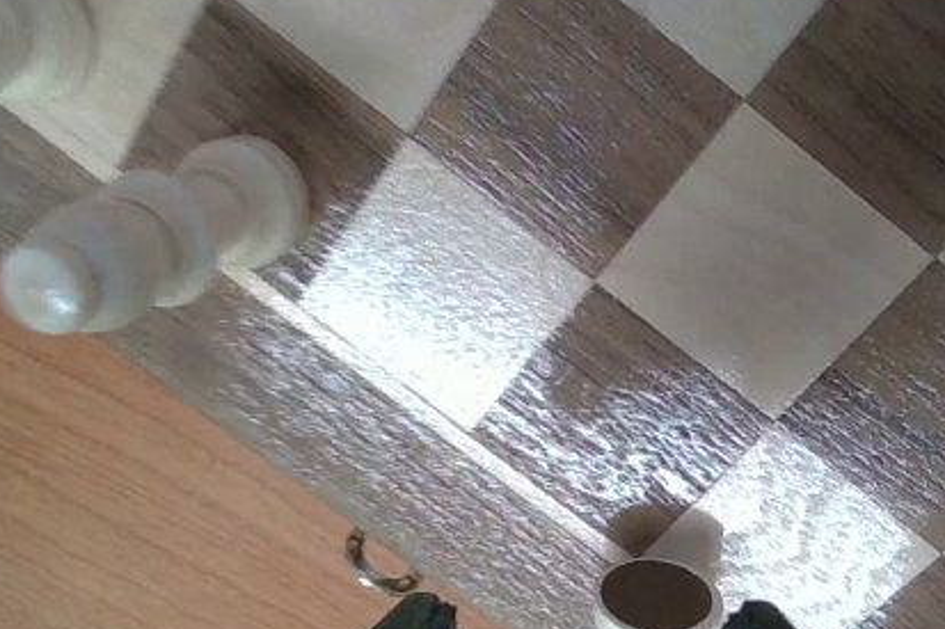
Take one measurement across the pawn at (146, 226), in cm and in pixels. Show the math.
True size ≈ 1.5 cm
Edges: (127, 175), (177, 306)
Size in pixels = √((177 − 127)² + (306 − 175)²) = 140 px
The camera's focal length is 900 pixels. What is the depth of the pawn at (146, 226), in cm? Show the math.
Depth = focal length × true size ÷ size in pixels = 900 × 1.5 ÷ 140 = 9.6 cm
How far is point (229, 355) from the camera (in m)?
0.130
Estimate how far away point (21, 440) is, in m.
0.172
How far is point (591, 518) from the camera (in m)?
0.130
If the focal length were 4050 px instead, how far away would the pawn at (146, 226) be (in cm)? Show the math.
Depth = focal length × true size ÷ size in pixels = 4050 × 1.5 ÷ 140 = 43.4 cm
